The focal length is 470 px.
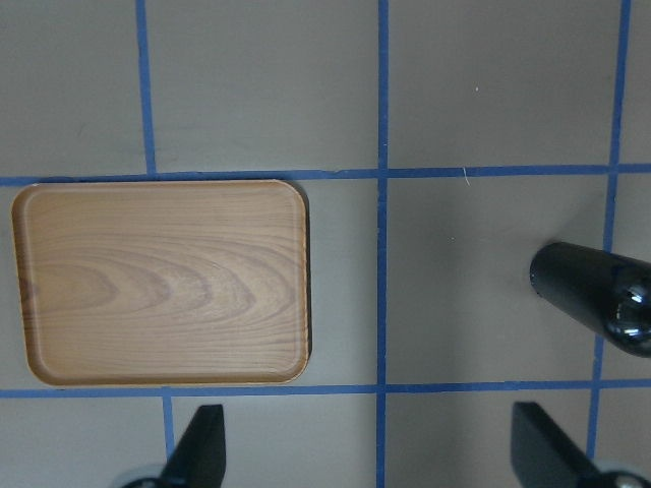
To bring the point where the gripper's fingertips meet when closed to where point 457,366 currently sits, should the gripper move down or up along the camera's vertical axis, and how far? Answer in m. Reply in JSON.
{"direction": "down", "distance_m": 0.077}

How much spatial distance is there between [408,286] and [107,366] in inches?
13.58

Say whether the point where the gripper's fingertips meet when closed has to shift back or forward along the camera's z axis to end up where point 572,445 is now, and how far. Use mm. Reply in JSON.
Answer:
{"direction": "back", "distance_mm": 40}

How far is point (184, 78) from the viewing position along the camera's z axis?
1.575 ft

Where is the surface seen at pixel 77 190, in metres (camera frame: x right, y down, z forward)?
(-0.263, -0.058, 0.496)

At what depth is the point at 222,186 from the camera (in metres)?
0.495

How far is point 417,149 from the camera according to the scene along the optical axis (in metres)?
0.490

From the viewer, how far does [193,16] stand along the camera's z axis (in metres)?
0.471

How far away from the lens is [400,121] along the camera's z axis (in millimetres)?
486

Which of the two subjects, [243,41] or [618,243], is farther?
[618,243]

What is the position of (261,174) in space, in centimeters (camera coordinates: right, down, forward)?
(-6.9, -7.5, 49.4)

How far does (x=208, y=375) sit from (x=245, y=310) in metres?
0.087

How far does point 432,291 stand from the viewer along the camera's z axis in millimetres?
513

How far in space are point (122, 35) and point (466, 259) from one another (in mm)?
424

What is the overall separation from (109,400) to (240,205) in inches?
10.53

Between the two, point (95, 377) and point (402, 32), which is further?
point (95, 377)

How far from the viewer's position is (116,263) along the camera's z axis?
1.663 ft

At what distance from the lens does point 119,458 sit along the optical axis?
54.2 cm

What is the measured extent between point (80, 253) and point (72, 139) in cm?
12.0

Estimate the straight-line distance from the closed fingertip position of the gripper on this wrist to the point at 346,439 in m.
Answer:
0.413

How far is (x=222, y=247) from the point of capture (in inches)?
19.86

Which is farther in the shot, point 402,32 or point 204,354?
point 204,354

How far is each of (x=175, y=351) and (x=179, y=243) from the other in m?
0.121

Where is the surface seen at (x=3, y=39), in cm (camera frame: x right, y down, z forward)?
(-32.9, -21.0, 47.4)

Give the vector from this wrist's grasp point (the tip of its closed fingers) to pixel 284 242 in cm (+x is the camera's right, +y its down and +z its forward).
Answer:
(-5.9, -6.1, 34.3)
